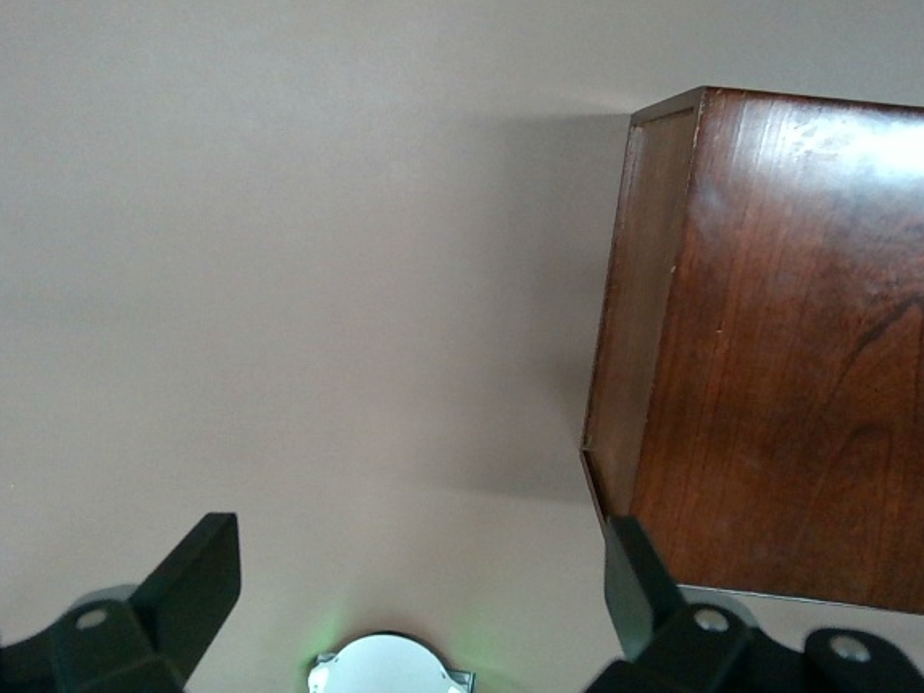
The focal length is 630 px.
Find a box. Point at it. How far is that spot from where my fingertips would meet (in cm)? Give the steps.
Where the fingertips would meet: at (422, 549), depth ≈ 16.4 cm
Box: at (797, 353), depth ≈ 40.9 cm
Forward = object depth - fingertip depth = 40.9 - 16.4 = 24.5 cm
Right of the fingertips ≈ 23.1 cm
Down from the fingertips ≈ -3.6 cm
Distance = sqrt(forward^2 + right^2 + down^2) = sqrt(24.5^2 + 23.1^2 + (-3.6)^2) = 33.9 cm
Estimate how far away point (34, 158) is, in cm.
61.9
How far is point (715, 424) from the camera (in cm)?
42.3
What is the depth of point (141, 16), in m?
0.585
